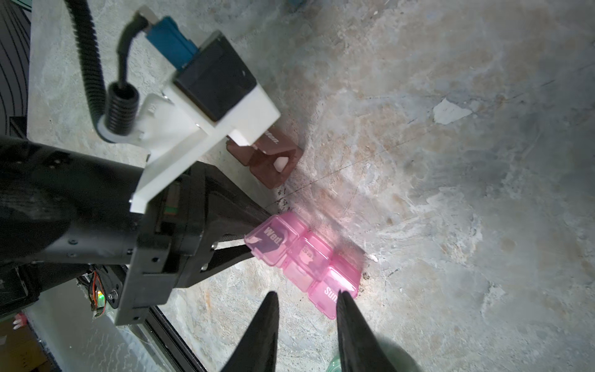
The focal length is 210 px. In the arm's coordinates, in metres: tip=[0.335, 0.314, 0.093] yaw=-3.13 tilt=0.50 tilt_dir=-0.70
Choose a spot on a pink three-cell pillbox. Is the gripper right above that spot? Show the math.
Pink three-cell pillbox: pixel (282, 242)
Where the gripper would land: (342, 233)
Error right in the image ≈ -0.043 m
Error up in the image ≈ -0.003 m
Image right, in the arm's axes = (cos(yaw), sin(yaw)) = (cos(-3.13), sin(-3.13)) = (-1.000, -0.012)
Image up, in the arm's axes = (-sin(yaw), cos(yaw)) = (0.012, -1.000)
Move = error right × image right + error up × image up = -0.043 × (-1.000, -0.012) + (-0.003) × (0.012, -1.000) = (0.043, 0.004) m
New position = tip + move = (0.335, 0.314) + (0.043, 0.004) = (0.378, 0.318) m
Distance to move = √(0.043² + 0.004²) = 0.043 m
Lined up (within 0.02 m)? 0.043 ≥ 0.02, so no
